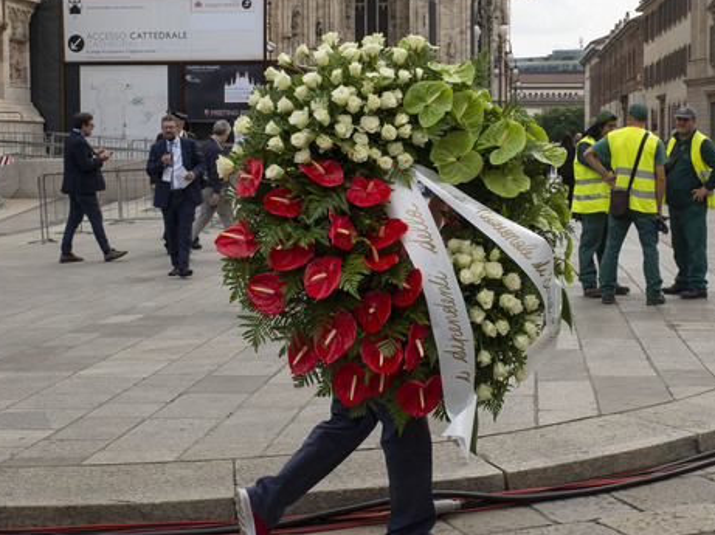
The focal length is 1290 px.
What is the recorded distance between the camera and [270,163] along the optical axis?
4.03 m

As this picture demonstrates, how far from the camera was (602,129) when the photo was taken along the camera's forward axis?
12.2 metres

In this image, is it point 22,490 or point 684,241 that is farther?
point 684,241

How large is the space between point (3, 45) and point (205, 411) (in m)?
21.7

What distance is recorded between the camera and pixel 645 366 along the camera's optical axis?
24.7 feet

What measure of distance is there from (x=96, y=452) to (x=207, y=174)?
879cm

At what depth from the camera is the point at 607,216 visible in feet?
37.5

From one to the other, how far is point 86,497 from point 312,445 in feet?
3.76

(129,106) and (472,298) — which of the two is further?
(129,106)

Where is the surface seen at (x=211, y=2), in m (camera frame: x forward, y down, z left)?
(26.76, -5.48, 3.01)

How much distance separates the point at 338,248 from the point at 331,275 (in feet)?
0.40

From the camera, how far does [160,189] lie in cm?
1346

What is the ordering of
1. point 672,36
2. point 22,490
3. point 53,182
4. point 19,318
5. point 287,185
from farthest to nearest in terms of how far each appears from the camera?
point 672,36 > point 53,182 > point 19,318 > point 22,490 > point 287,185

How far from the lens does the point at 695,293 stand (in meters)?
10.9

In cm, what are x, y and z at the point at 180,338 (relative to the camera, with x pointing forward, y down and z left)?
(897, 50, 123)

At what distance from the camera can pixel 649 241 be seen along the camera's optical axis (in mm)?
10552

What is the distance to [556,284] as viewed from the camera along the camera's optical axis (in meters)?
4.23

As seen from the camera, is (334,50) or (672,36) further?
(672,36)

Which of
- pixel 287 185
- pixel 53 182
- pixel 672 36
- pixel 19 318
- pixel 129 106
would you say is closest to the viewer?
pixel 287 185

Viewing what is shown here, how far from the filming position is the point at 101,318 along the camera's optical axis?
10.0m

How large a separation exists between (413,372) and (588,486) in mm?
1527

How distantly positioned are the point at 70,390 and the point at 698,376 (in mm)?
3483

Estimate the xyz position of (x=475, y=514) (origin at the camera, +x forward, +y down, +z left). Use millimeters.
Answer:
(4946, 949, -454)
